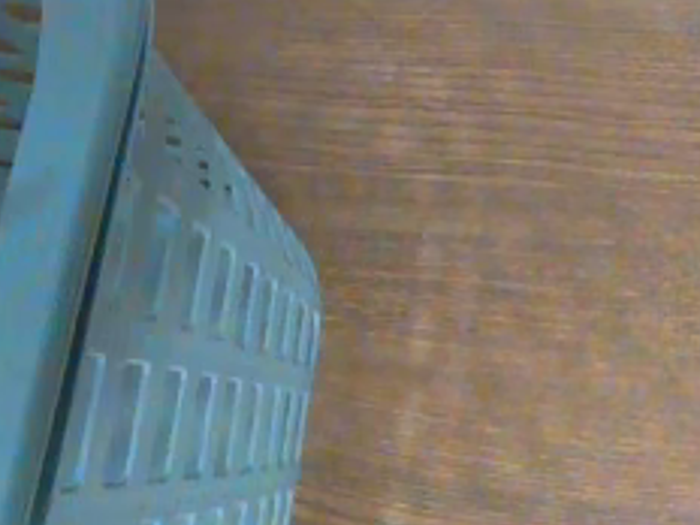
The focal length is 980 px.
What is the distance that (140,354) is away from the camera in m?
0.214

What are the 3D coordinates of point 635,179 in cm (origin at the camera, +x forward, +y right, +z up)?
(40.9, 12.2, 3.5)

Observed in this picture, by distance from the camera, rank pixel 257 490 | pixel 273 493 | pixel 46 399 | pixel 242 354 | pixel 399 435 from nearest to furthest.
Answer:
pixel 46 399, pixel 242 354, pixel 257 490, pixel 273 493, pixel 399 435

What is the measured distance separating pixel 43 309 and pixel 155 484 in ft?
0.314

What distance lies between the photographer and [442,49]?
446 mm

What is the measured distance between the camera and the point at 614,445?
0.391 m

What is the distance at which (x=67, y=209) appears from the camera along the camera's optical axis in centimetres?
15.2

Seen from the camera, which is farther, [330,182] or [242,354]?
[330,182]

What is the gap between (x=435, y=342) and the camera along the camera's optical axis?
0.420 metres

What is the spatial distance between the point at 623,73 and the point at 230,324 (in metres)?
0.228

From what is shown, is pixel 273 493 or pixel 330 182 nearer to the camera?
pixel 273 493

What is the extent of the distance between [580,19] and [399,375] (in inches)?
6.99

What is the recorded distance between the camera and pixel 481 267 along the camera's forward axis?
1.381 feet

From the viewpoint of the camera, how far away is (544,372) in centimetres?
40.5

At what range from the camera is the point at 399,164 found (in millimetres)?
440

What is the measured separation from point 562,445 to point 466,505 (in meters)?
0.047

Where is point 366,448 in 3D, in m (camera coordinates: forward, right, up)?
(0.419, 0.008, -0.078)

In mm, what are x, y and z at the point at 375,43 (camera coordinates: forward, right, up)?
(455, 13, 102)

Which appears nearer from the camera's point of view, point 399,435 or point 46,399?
point 46,399

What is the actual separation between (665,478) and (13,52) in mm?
286

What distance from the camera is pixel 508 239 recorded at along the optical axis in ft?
1.376

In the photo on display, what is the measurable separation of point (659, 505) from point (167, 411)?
22.7 centimetres

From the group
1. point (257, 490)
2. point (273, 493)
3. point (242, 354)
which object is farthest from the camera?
point (273, 493)
